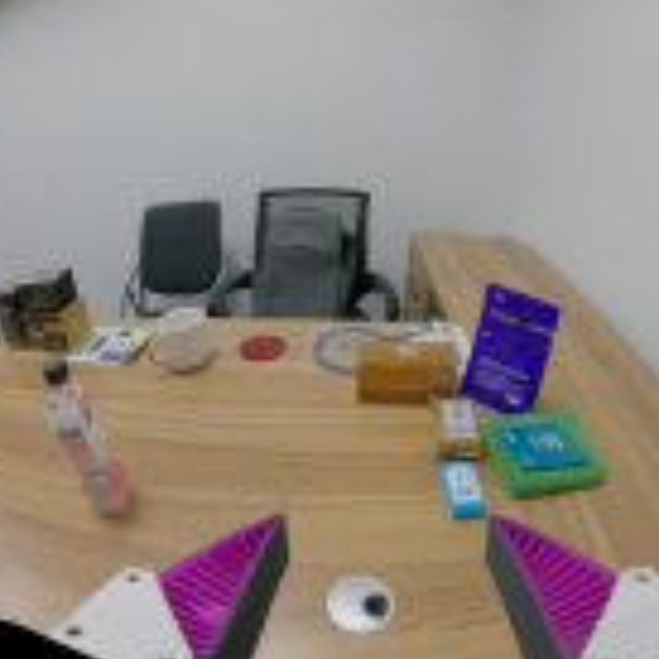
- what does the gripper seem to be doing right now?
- hovering open over the desk, holding nothing
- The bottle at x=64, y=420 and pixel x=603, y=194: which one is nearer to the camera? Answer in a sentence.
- In the comparison between the bottle at x=64, y=420 and pixel x=603, y=194, the closer to the camera is the bottle at x=64, y=420.
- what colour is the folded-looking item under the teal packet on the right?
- green
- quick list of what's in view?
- bottle, mug, red disc, pouch, boxes, packets, chairs, desk, gripper jaws
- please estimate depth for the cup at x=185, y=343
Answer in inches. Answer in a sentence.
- Measured from the camera, the cup at x=185, y=343 is 27.3 inches away.
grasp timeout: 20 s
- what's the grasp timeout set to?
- 20 s
